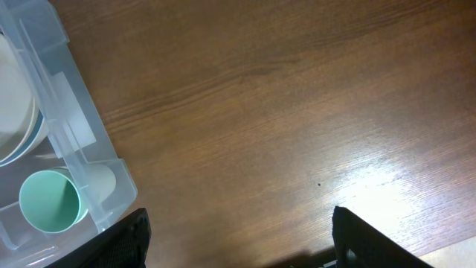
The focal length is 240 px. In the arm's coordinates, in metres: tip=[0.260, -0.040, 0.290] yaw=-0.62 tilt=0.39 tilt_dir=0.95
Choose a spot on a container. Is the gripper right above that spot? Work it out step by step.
Container: pixel (78, 130)
Where the gripper would land: (236, 147)
Error right in the picture ~ -0.256 m
Error up in the picture ~ 0.027 m
Picture right, in the arm's axes = (cos(yaw), sin(yaw)) = (cos(-0.62), sin(-0.62)) = (0.814, -0.581)
Picture up, in the arm's axes = (-sin(yaw), cos(yaw)) = (0.581, 0.814)
Move = error right * picture right + error up * picture up = -0.256 * (0.814, -0.581) + 0.027 * (0.581, 0.814) = (-0.193, 0.171) m
Target = tip + move = (0.260, -0.040) + (-0.193, 0.171) = (0.067, 0.131) m
Distance to move = sqrt((-0.193)**2 + 0.171**2) = 0.258 m
Lined up (within 0.02 m)? 0.258 >= 0.02, so no
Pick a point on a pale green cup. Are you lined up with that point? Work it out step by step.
Pale green cup: pixel (53, 208)
Where the gripper would land: (236, 147)
Error right in the picture ~ -0.231 m
Error up in the picture ~ -0.069 m
Picture right, in the arm's axes = (cos(yaw), sin(yaw)) = (cos(-0.62), sin(-0.62)) = (0.814, -0.581)
Picture up, in the arm's axes = (-sin(yaw), cos(yaw)) = (0.581, 0.814)
Move = error right * picture right + error up * picture up = -0.231 * (0.814, -0.581) + (-0.069) * (0.581, 0.814) = (-0.228, 0.078) m
Target = tip + move = (0.260, -0.040) + (-0.228, 0.078) = (0.032, 0.038) m
Distance to move = sqrt((-0.228)**2 + 0.078**2) = 0.241 m
Lined up (within 0.02 m)? 0.241 >= 0.02, so no
